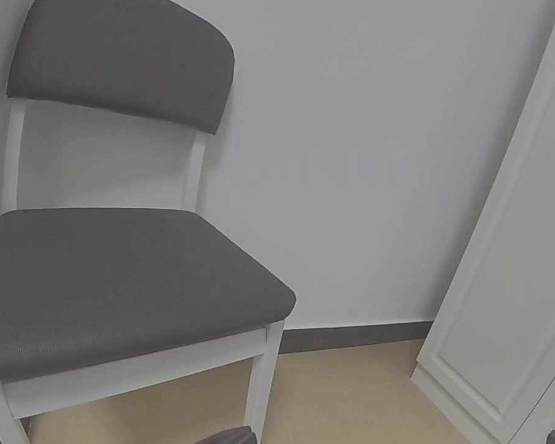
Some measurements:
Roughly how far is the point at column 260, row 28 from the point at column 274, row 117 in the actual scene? 195 mm.
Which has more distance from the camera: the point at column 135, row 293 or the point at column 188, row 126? The point at column 188, row 126.
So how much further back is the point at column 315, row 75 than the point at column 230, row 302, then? 346 mm.
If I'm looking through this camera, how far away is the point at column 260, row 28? 654 mm.
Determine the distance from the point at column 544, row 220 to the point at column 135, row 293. 798 mm.
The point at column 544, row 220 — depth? 568 mm.
